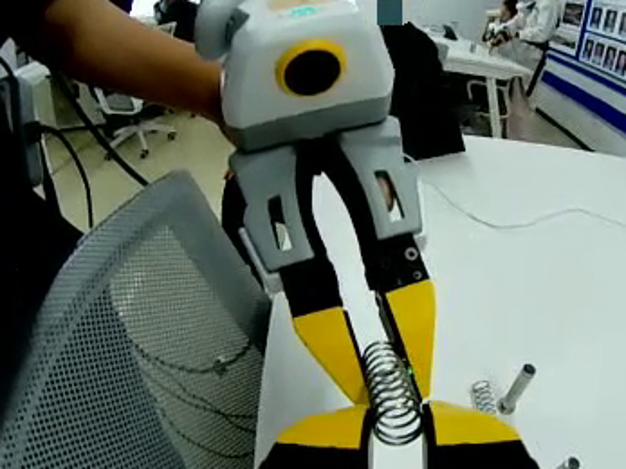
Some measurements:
camera to pixel x=110, y=217 distance pls
Give it in meters.
0.260

Which is further off, pixel x=383, y=294 or pixel x=623, y=137?
pixel x=623, y=137

If I'm looking through this camera, how far away is pixel x=561, y=105? Give it in meters.
3.183

Compute the depth of pixel x=460, y=202 in camera coordinates. Give it in meters.
0.556

what depth is pixel x=545, y=338 at
Give it in meters.
0.332

